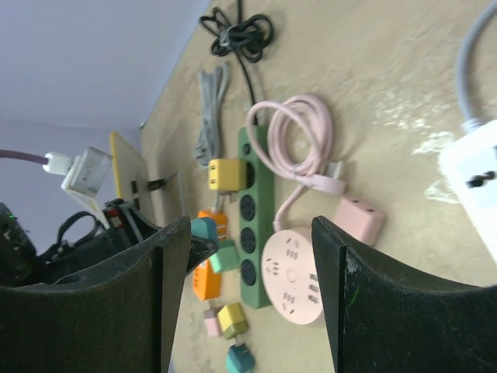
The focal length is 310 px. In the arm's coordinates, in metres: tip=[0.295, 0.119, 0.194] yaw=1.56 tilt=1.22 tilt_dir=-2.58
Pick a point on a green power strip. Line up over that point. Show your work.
Green power strip: at (256, 200)
Where the gripper would land: (433, 210)
Error right in the image ≈ -0.207 m
Error up in the image ≈ 0.008 m
Image right, in the arm's axes = (cos(yaw), sin(yaw)) = (cos(1.56), sin(1.56)) = (0.011, 1.000)
Image up, in the arm's axes = (-sin(yaw), cos(yaw)) = (-1.000, 0.011)
Move = error right × image right + error up × image up = -0.207 × (0.011, 1.000) + 0.008 × (-1.000, 0.011) = (-0.010, -0.207) m
Target = tip + move = (0.295, 0.119) + (-0.010, -0.207) = (0.285, -0.088) m
Length of the move = √((-0.010)² + (-0.207)²) = 0.207 m
Lined up before moving (within 0.02 m)? 0.207 ≥ 0.02, so no
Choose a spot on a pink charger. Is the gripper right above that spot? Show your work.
Pink charger: at (356, 217)
Where the gripper would land: (433, 210)
Error right in the image ≈ -0.057 m
Error up in the image ≈ -0.007 m
Image right, in the arm's axes = (cos(yaw), sin(yaw)) = (cos(1.56), sin(1.56)) = (0.011, 1.000)
Image up, in the arm's axes = (-sin(yaw), cos(yaw)) = (-1.000, 0.011)
Move = error right × image right + error up × image up = -0.057 × (0.011, 1.000) + (-0.007) × (-1.000, 0.011) = (0.006, -0.057) m
Target = tip + move = (0.295, 0.119) + (0.006, -0.057) = (0.301, 0.062) m
Length of the move = √(0.006² + (-0.057)²) = 0.057 m
Lined up (within 0.02 m)? 0.057 ≥ 0.02, so no
